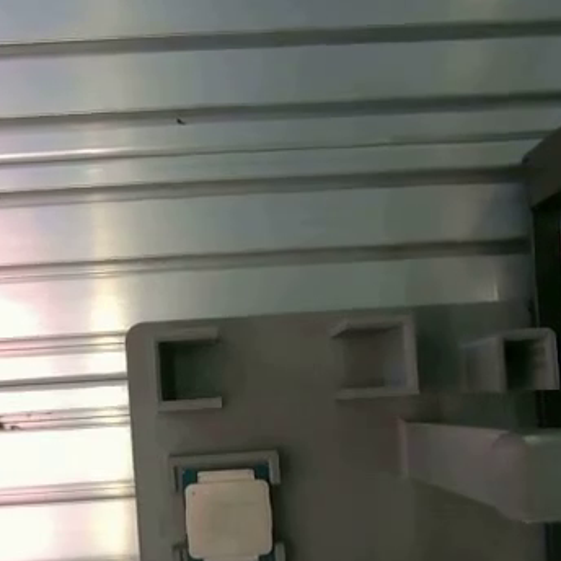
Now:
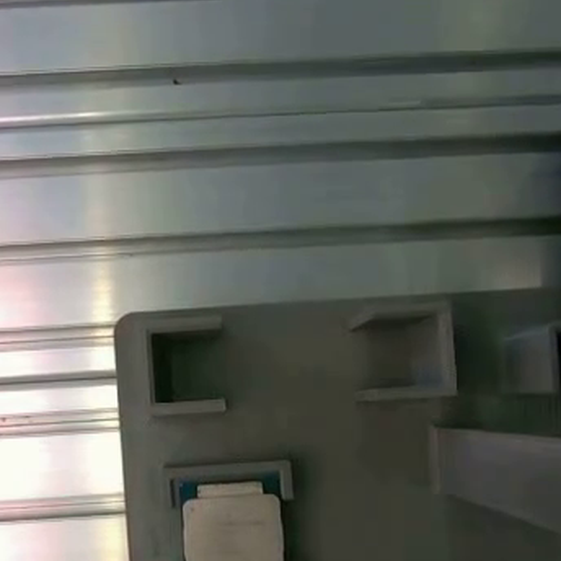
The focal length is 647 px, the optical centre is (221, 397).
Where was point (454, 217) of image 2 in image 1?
[421, 239]
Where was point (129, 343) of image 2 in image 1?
[139, 349]
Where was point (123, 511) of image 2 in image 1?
[133, 495]
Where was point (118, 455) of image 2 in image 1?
[128, 446]
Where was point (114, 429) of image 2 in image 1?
[126, 424]
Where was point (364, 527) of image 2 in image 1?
[342, 509]
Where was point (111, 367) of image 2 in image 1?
[123, 370]
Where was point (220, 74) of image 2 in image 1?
[218, 115]
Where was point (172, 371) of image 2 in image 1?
[175, 372]
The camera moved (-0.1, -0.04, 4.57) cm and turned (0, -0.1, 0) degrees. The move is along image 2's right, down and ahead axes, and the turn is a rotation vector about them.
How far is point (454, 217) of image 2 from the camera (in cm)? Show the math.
Same point in image 1: (421, 239)
Lens distortion: small
With the camera's turn undone = (421, 239) rotated by (0, 0.1, 0) degrees = (422, 239)
Disparity in x = 422 - 454 = -32 px
Pixels from centre = 422 - 221 = 201 px
Depth = (focal length * move right - pixels from centre * move ahead) / disparity = (647 * (-0.1) - 201 * 4.57) / (-32) = (-64.7 - 918.57) / (-32) = -983.27 / (-32) = 30.7 cm
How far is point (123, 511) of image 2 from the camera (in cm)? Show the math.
Same point in image 1: (133, 495)
Lens distortion: small
With the camera's turn undone = (133, 495) rotated by (0, 0.1, 0) degrees = (134, 495)
Disparity in y = 495 - 511 = -16 px
Pixels from centre = 495 - 397 = 98 px
Depth = (focal length * move down - pixels from centre * move ahead) / disparity = (647 * (-0.04) - 98 * 4.57) / (-16) = (-25.88 - 447.86) / (-16) = -473.74 / (-16) = 29.6 cm
